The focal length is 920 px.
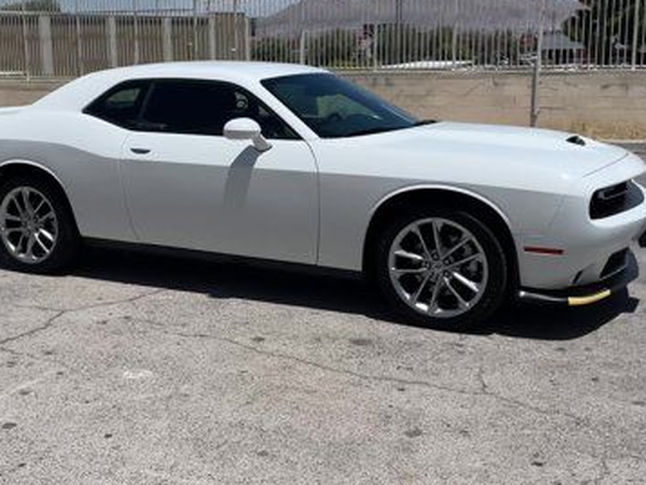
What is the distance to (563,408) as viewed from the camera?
13.8 ft

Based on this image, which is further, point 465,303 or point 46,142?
point 46,142

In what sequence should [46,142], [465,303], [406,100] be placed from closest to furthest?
[465,303], [46,142], [406,100]

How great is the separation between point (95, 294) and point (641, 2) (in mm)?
12122

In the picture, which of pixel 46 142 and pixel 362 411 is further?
pixel 46 142

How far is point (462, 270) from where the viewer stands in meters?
5.10

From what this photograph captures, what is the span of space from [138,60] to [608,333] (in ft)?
49.5

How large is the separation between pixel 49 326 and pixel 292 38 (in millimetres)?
12578

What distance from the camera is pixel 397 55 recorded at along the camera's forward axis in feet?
54.3

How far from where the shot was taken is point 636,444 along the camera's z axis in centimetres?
385

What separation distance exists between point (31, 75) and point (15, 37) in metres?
0.88

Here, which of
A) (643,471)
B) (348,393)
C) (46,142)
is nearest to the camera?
(643,471)

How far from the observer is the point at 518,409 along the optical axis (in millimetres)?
4177

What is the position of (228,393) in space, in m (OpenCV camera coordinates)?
(-0.44, 0.71, 4.31)

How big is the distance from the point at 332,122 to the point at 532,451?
8.48ft

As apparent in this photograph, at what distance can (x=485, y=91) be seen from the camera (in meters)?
15.9

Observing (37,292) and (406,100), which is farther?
(406,100)

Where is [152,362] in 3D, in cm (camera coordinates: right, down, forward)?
(-87, 62, 468)

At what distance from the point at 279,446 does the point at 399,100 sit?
1316cm

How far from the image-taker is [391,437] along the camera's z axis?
3.88 m

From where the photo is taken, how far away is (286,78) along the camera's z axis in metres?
5.97

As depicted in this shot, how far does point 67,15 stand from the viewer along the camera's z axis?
1893 centimetres

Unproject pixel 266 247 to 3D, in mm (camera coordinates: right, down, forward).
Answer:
(-341, 27, 5571)
